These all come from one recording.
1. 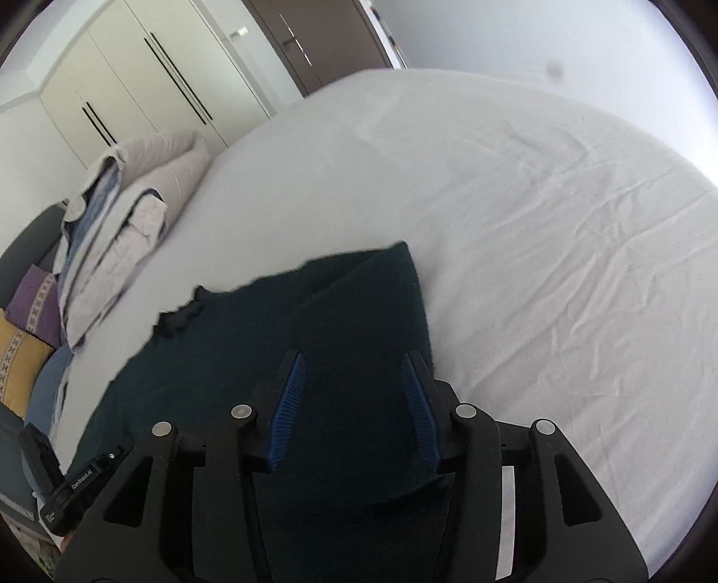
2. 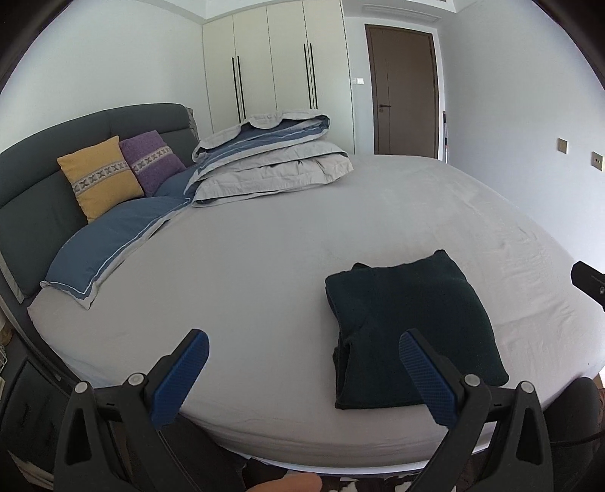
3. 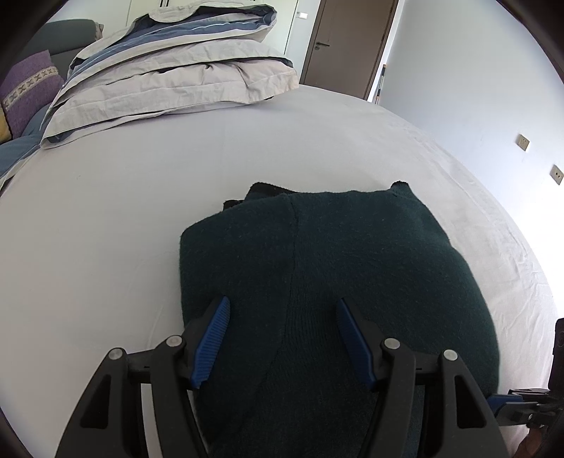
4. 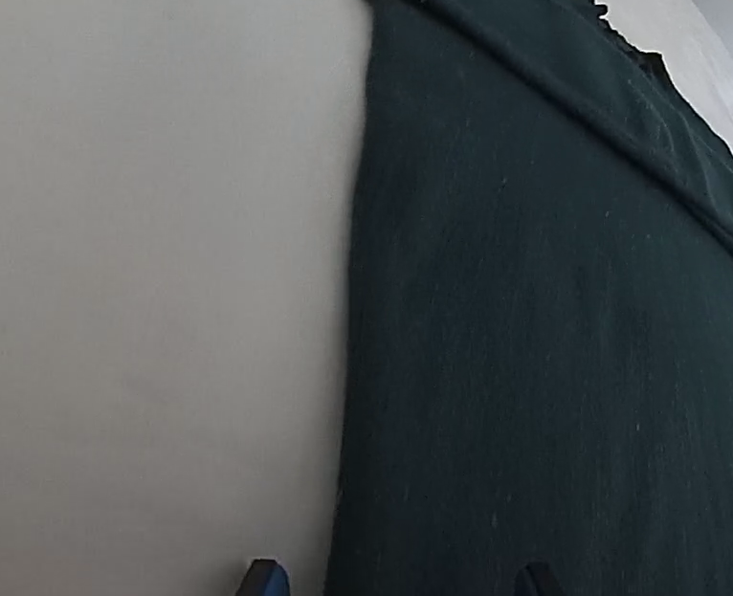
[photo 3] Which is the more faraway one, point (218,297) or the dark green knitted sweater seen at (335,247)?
The dark green knitted sweater seen at (335,247)
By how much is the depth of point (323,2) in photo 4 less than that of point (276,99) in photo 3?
33.2 centimetres
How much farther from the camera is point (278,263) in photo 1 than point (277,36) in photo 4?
9.0 centimetres
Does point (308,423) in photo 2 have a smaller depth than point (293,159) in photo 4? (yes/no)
No
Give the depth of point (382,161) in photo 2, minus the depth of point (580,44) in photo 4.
100.3 centimetres
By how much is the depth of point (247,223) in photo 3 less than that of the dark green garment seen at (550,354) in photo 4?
3.9 centimetres
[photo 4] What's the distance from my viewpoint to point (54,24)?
About 15.0 centimetres
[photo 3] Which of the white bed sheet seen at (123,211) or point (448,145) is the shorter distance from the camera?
The white bed sheet seen at (123,211)
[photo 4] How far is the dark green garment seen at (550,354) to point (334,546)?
About 9.8 centimetres
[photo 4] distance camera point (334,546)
About 12.5 centimetres
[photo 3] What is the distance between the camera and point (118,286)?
About 12.5 centimetres
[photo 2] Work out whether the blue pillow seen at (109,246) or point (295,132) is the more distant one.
Point (295,132)
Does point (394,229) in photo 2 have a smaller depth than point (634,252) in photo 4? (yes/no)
No
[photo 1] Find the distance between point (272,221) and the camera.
About 35.6 centimetres
